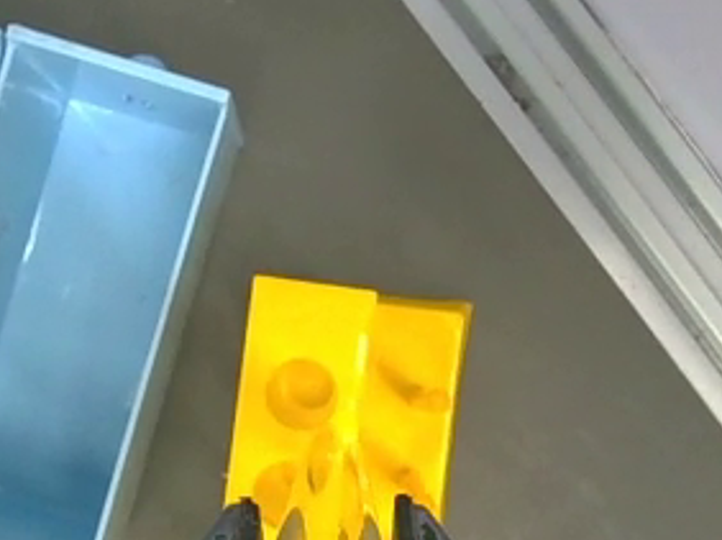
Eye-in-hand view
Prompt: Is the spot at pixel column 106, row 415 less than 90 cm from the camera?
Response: yep

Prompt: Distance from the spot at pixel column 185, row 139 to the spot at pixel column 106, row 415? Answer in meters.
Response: about 0.114 m

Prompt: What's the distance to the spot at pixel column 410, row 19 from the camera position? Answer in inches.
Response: about 16.3 in

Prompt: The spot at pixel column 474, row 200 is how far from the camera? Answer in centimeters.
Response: about 40.7 cm

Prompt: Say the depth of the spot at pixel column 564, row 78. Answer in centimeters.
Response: about 43.7 cm

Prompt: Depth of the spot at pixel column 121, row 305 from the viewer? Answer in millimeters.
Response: about 398 mm

